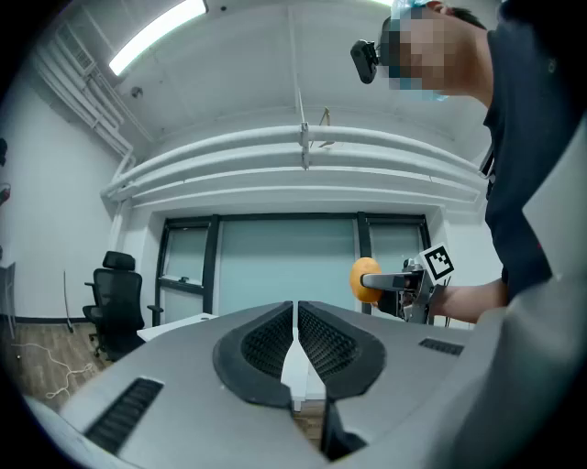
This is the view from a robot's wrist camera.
What's the camera's distance to the food at [364, 266] in metres?
The camera is 0.26 metres from the food at [364, 266].

What's the z-distance of the spot at [356, 213] from the camera in metres?
The depth is 1.49 metres.

How far does the camera sit from the spot at [238, 274] in metres?
Estimated at 1.47 metres.

Tell me the distance from the viewpoint to the spot at [253, 149]. Answer in metres.
The depth is 1.02 metres.

